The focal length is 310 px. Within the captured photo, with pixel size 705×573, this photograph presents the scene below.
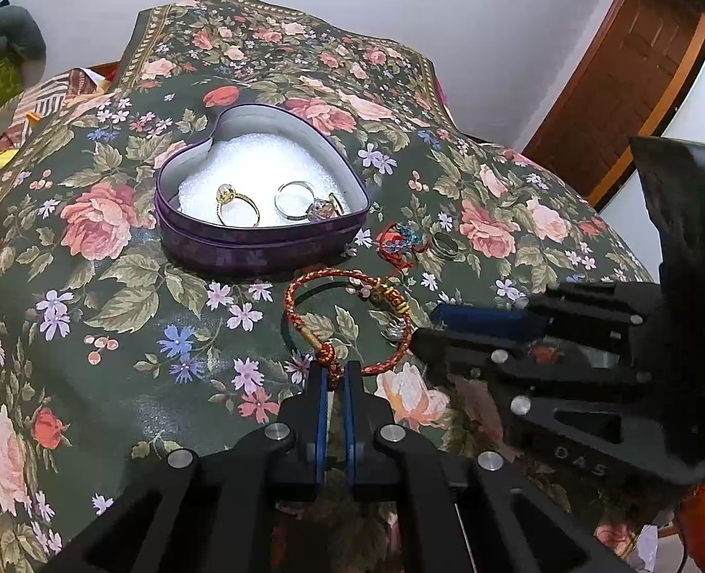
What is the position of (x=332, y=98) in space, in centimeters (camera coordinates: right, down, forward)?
(-1.6, -16.4, 24.0)

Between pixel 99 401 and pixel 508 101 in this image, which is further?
pixel 508 101

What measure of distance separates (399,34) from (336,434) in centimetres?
171.4

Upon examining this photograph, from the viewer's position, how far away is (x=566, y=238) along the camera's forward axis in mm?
225

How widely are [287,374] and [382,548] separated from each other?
7.7 centimetres

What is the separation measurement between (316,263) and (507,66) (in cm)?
208.0

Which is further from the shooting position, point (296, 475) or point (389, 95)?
point (389, 95)

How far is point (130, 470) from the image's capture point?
69mm

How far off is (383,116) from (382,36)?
141.4 cm

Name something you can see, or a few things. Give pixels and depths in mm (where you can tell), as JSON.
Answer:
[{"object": "red cord bracelet", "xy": [347, 321]}, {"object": "heart-shaped tin", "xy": [259, 249], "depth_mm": 128}]

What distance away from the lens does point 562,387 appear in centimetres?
8.8

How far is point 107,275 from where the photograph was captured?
110 mm

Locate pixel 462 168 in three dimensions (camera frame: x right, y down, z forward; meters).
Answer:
(0.098, -0.103, 0.251)

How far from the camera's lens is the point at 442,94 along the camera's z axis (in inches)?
28.82

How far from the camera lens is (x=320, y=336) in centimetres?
13.3

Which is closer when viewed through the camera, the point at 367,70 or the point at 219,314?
the point at 219,314

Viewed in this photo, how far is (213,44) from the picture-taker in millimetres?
403

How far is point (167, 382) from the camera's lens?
94mm
